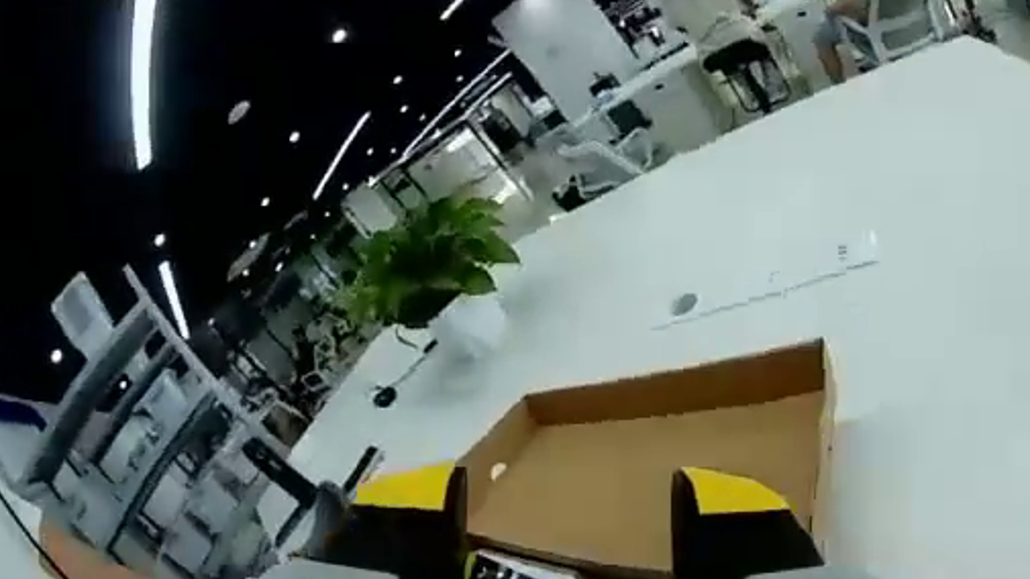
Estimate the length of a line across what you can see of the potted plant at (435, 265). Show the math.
Real size: about 25.3 cm
Edge pixels: (419, 328), (454, 198)
Size in the image = sqrt((454 - 419)^2 + (328 - 198)^2) = 135 px
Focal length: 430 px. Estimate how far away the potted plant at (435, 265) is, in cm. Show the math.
Distance from the camera = focal length * real size / size in the image = 430 * 25.3 / 135 = 80.6 cm
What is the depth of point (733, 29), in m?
2.03
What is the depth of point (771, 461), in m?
0.23
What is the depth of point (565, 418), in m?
0.41
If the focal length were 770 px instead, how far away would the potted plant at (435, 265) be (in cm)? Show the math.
Distance from the camera = focal length * real size / size in the image = 770 * 25.3 / 135 = 144.3 cm
